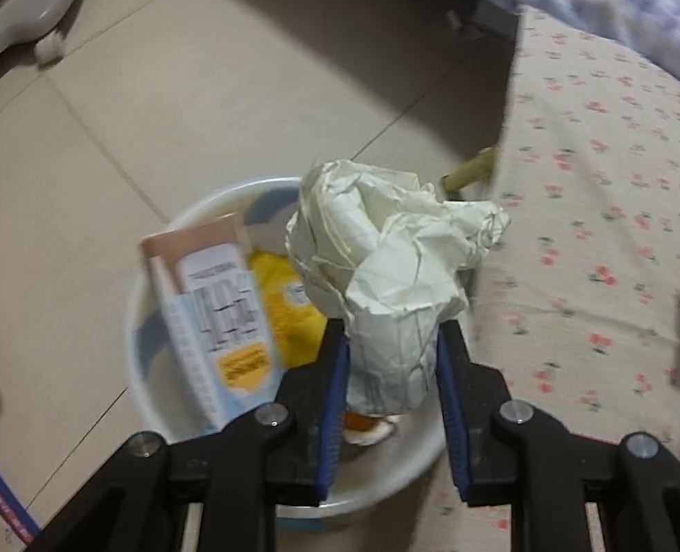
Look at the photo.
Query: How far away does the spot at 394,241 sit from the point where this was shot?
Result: around 0.116m
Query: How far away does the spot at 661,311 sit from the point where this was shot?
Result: around 0.220m
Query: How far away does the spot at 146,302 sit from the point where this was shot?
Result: around 0.210m
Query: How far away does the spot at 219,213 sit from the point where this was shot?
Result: around 0.233m
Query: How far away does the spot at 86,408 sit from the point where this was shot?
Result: around 0.451m
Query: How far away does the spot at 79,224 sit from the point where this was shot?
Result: around 0.525m
